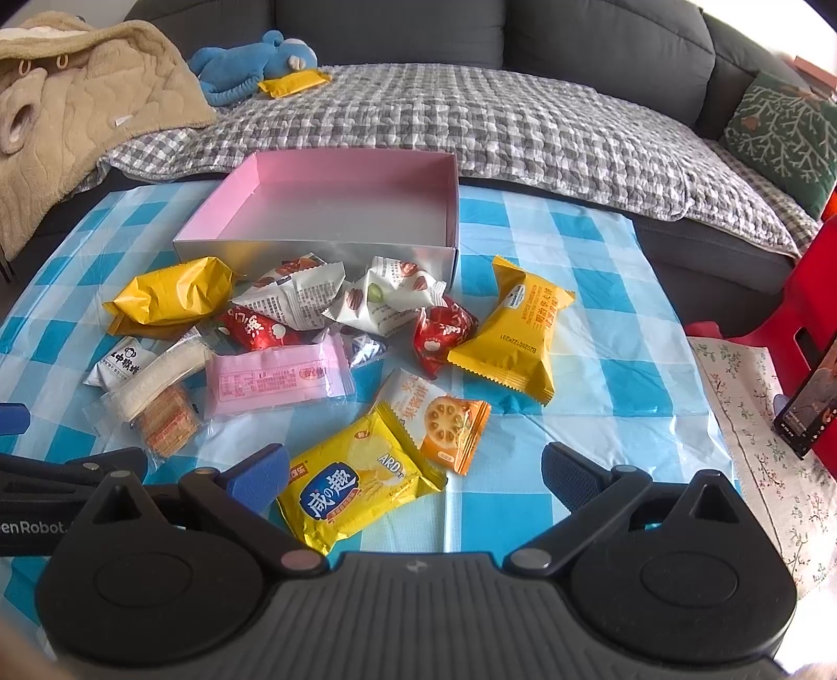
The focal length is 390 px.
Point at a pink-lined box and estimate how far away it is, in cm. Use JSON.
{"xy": [353, 206], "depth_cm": 40.2}
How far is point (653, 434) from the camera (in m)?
0.241
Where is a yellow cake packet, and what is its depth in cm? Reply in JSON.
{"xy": [172, 296], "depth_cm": 25.0}
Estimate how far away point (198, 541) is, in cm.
5.5
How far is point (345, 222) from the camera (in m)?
0.382
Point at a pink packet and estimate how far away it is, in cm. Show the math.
Position in the image: (277, 376)
Edge pixels: (270, 348), (280, 405)
Span in the image = √((280 − 270)² + (405 − 348)²) = 58 px
Physical span ≈ 3.6 cm
Distance from the camera = focal length × physical span ÷ span in the image = 390 × 3.6 ÷ 58 = 24.2 cm
